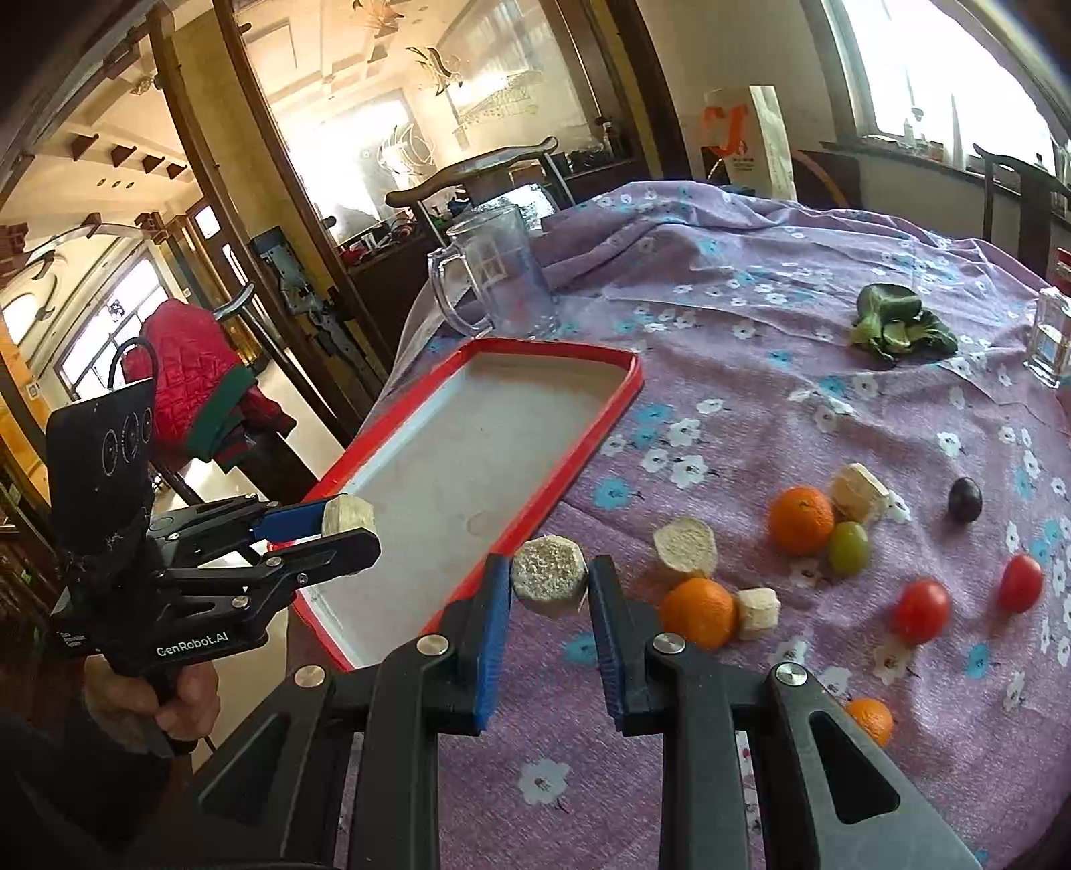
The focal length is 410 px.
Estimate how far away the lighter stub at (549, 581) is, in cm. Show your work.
Actual span: about 2.5 cm
Opposite edges: (542, 536), (556, 616)
Apparent span = sqrt((556 - 542)^2 + (616 - 536)^2) = 81 px
Depth = focal length * actual span / apparent span = 410 * 2.5 / 81 = 12.7 cm
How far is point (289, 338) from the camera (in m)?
1.129
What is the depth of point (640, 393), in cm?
32.5
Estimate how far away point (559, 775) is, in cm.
15.1
